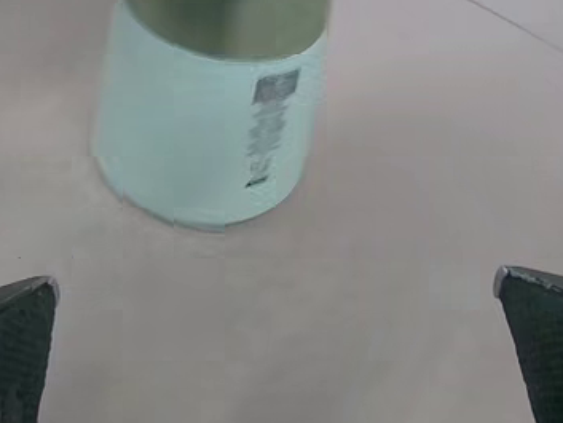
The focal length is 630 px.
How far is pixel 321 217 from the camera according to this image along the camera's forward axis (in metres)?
0.226

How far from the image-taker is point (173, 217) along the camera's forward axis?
0.211 meters

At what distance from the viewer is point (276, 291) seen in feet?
0.668

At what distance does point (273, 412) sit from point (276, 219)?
7.1cm

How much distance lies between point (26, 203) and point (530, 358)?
16.5cm

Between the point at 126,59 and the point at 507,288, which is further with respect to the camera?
the point at 126,59

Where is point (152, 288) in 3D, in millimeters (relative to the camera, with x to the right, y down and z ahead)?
(-41, 24, 195)

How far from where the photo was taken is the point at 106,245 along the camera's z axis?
0.201 metres

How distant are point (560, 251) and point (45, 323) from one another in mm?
203

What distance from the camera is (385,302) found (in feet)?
0.684

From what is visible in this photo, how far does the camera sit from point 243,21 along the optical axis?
0.166 meters

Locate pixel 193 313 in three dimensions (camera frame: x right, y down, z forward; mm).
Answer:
(-27, 32, 192)

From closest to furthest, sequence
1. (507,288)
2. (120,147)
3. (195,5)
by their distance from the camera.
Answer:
(507,288), (195,5), (120,147)

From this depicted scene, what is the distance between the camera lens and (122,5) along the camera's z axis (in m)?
0.178

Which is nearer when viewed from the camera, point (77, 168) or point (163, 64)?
point (163, 64)

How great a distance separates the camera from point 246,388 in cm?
17.9

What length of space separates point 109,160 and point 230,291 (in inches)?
2.44

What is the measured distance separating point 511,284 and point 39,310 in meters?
0.072

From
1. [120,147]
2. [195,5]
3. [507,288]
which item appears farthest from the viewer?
[120,147]

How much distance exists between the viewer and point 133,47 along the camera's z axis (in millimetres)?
179

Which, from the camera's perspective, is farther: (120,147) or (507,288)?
(120,147)

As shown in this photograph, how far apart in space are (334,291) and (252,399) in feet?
0.159

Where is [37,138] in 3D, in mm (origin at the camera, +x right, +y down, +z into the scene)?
(-88, -27, 221)
